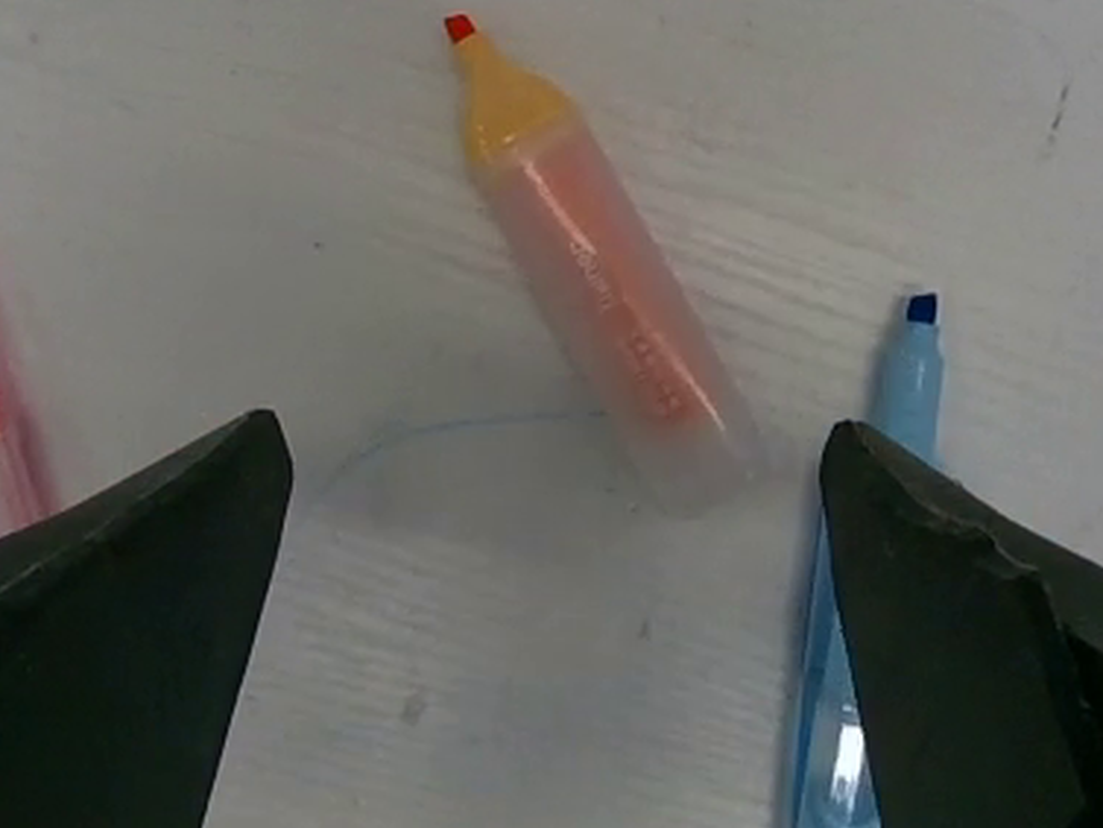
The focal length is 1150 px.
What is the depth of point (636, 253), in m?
0.21
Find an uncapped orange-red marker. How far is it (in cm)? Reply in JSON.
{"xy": [601, 288], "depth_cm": 21.0}
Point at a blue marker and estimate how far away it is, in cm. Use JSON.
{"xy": [835, 785], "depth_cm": 21.6}
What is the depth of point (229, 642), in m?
0.13
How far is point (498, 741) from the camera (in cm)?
22.2
